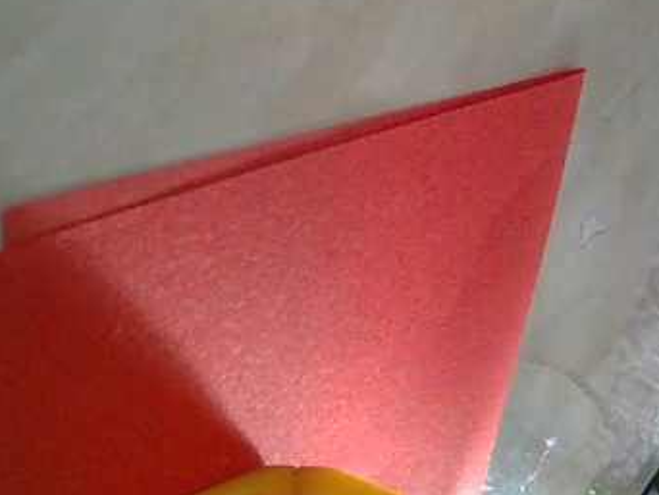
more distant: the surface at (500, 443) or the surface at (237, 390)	the surface at (500, 443)
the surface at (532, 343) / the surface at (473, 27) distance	8.6 centimeters
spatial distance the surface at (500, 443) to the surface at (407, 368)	6.7 centimeters
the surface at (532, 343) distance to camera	15.8 centimeters
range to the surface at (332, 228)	8.2 centimeters
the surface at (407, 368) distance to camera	11.1 centimeters
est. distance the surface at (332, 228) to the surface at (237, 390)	2.0 centimeters
